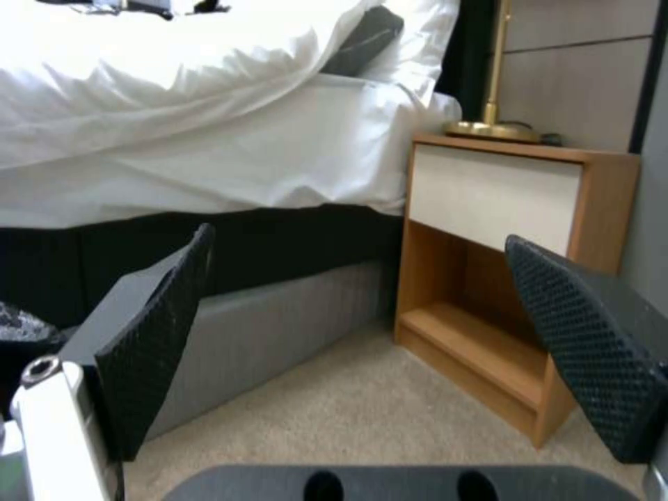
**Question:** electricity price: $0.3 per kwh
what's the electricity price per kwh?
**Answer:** $0.3 per kwh

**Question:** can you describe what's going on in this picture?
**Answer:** it's a bedroom scene seen from between two dark, textured gripper fingers. a bed with rumpled white bedding is on the left, and a small nightstand with a white drawer front and an open shelf stands beside it on a beige carpet. the base of a gold-colored lamp sits on top of the nightstand.

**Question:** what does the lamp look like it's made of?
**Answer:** brass or gold-colored metal

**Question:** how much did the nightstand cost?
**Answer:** can't tell from the photo

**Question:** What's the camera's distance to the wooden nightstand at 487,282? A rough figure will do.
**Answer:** About 1.03 meters

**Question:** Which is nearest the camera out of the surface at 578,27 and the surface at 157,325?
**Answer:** The surface at 157,325

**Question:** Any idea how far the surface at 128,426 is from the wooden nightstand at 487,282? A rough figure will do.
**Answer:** About 1.08 meters

